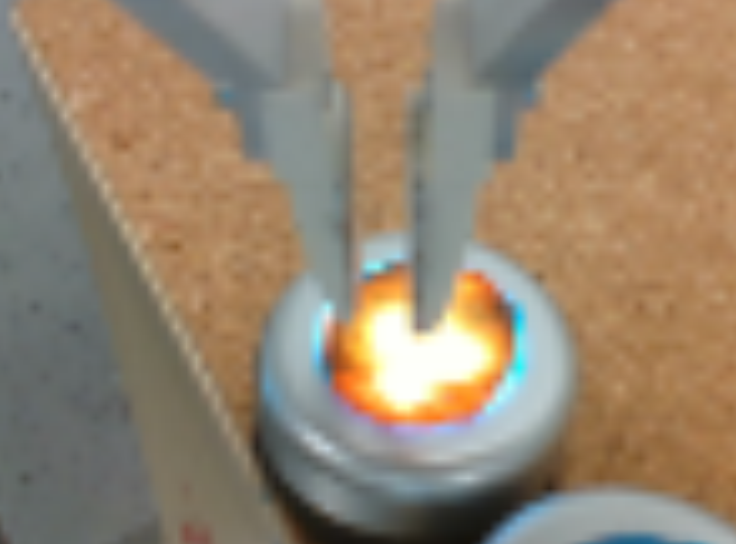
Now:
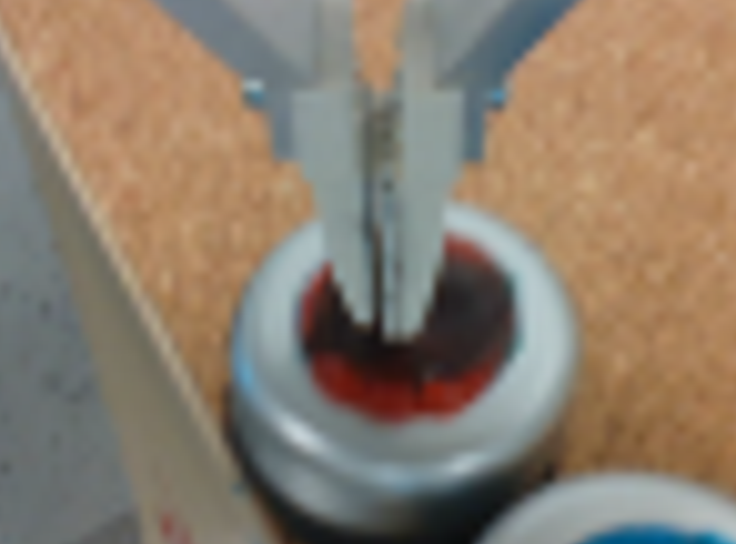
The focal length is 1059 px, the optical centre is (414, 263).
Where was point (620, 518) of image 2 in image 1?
[611, 527]
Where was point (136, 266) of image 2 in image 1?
[167, 285]
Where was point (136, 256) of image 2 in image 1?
[167, 278]
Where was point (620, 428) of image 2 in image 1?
[617, 449]
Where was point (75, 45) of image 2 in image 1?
[118, 82]
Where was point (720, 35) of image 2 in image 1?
[722, 84]
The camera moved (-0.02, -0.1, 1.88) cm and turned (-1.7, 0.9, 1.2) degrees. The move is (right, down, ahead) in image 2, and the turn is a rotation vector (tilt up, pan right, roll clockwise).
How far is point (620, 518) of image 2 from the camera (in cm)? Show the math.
Match in image 1: (611, 527)
Lens distortion: small
With the camera's turn undone = (611, 527) rotated by (1.7, -0.9, -1.2) degrees = (598, 489)
Disparity in y = 489 - 518 = -29 px
Pixels from centre = 489 - 263 = 226 px
Depth = (focal length × move down - pixels from centre × move ahead) / disparity = (1059 × (-0.1) - 226 × 1.88) / (-29) = (-105.9 - 424.88) / (-29) = -530.78 / (-29) = 18.3 cm
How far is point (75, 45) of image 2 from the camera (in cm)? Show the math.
Match in image 1: (118, 82)
Lens distortion: small
With the camera's turn undone = (118, 82) rotated by (1.7, -0.9, -1.2) degrees = (94, 55)
Disparity in x = 94 - 75 = 19 px
Pixels from centre = 94 - 414 = -320 px
Depth = (focal length × move right - pixels from centre × move ahead) / disparity = (1059 × (-0.02) - (-320) × 1.88) / 19 = (-21.18 - (-601.6)) / 19 = 580.42 / 19 = 30.5 cm
